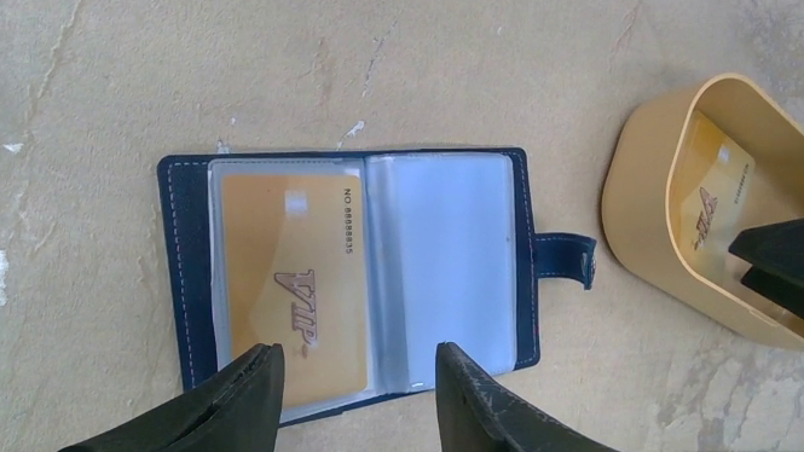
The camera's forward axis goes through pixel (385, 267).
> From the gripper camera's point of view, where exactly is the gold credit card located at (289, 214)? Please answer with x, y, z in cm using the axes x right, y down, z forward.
(-3.4, -1.9, 18.6)
